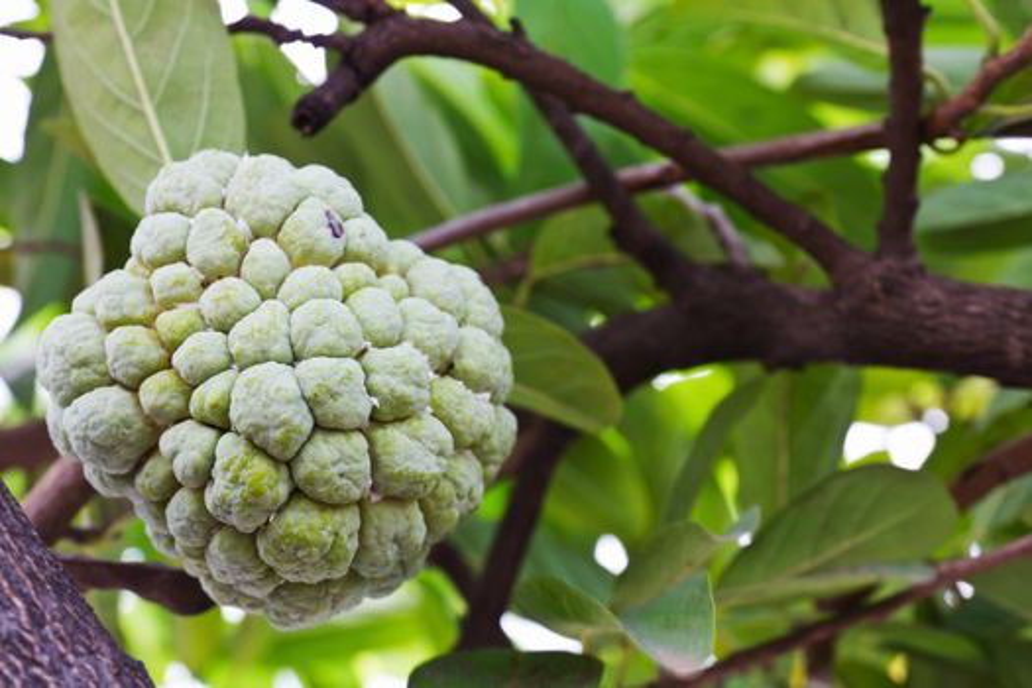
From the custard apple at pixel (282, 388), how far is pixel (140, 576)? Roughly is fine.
around 70 mm

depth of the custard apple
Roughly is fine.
around 409 mm

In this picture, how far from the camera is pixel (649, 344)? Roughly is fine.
around 550 mm

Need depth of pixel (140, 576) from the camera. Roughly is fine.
around 457 mm

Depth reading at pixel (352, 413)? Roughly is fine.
around 412 mm

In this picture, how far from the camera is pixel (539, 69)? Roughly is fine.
around 488 mm

